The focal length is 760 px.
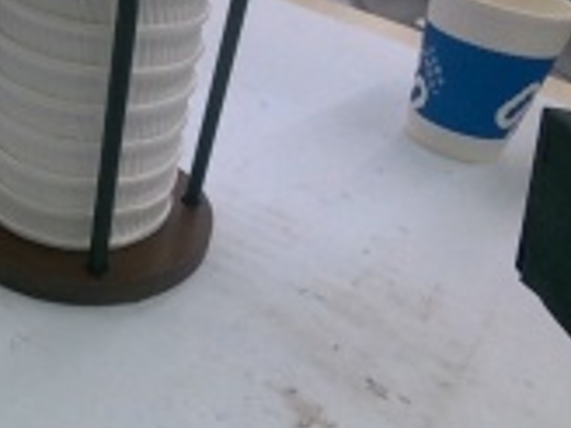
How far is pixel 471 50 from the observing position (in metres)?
0.409

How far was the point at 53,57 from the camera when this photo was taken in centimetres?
23.3

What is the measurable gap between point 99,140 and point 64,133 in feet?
0.039

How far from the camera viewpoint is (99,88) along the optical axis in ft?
0.783

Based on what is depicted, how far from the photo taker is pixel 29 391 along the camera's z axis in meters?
0.229

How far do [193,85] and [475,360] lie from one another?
0.146 m

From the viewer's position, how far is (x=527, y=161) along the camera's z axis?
469 millimetres

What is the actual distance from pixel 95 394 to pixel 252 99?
256mm

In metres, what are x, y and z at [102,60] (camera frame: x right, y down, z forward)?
(-0.059, -0.049, 0.234)

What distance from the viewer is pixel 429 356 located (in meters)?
0.294

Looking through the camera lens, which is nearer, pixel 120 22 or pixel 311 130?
pixel 120 22

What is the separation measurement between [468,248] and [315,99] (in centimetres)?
15.5

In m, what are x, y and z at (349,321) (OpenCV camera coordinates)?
(0.023, 0.040, 0.298)

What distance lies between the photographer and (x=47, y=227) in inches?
10.45

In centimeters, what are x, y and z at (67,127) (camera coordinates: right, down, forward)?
(-7.3, -2.9, 24.5)

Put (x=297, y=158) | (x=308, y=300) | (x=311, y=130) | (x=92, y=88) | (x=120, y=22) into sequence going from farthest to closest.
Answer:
1. (x=311, y=130)
2. (x=297, y=158)
3. (x=308, y=300)
4. (x=92, y=88)
5. (x=120, y=22)

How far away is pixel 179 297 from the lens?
0.285 meters

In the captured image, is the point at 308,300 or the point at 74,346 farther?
the point at 308,300

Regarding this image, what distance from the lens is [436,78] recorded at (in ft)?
1.404

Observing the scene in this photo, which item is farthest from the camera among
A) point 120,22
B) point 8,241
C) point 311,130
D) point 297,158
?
point 311,130

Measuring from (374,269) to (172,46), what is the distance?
0.137m

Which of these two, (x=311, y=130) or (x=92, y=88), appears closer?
(x=92, y=88)
